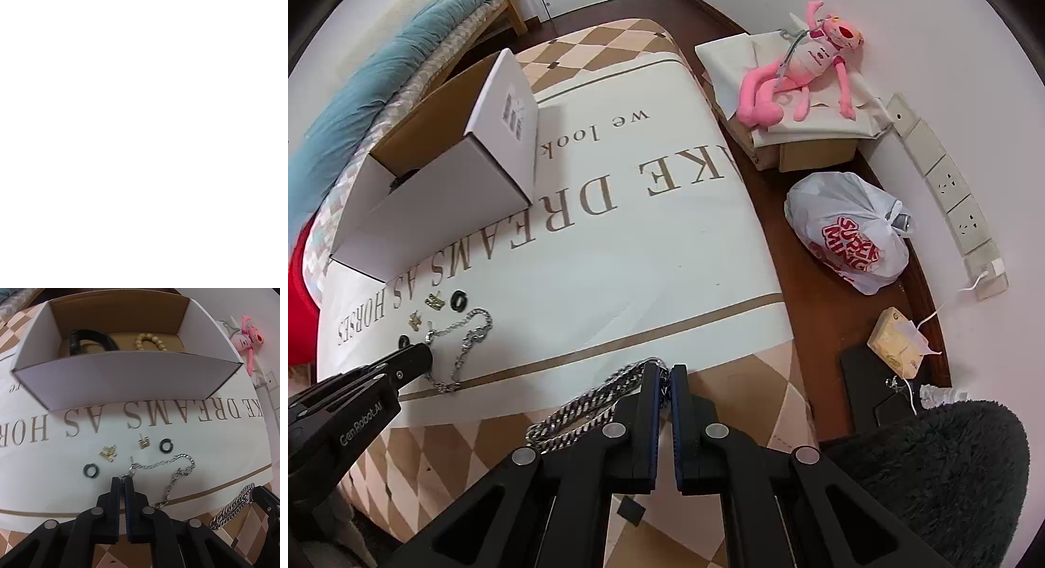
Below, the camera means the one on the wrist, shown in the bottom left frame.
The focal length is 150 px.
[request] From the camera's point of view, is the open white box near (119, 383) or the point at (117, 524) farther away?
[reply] the open white box near (119, 383)
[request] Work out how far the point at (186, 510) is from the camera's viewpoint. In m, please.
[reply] 0.125 m
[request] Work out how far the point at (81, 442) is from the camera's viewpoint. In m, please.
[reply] 0.130 m
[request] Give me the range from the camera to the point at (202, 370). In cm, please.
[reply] 10.7 cm
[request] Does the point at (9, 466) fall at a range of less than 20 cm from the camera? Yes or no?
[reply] yes
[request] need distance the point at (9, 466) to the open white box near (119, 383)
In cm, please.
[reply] 14.1 cm
